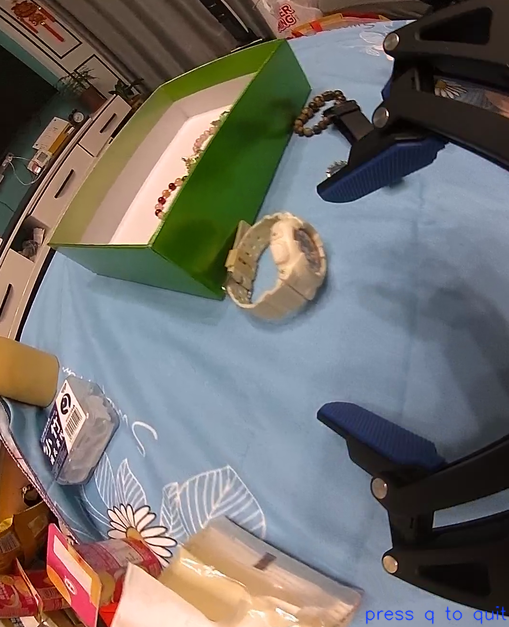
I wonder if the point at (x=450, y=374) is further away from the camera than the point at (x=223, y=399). nope
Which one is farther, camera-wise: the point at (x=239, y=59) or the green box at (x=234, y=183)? point at (x=239, y=59)
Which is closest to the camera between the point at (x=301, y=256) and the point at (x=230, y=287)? point at (x=301, y=256)
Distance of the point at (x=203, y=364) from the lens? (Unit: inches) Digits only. 7.6
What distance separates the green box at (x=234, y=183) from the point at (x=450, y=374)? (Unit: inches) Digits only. 7.1
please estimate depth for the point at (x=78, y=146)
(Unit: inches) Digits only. 58.3
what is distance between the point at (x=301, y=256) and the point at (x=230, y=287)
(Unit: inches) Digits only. 2.1
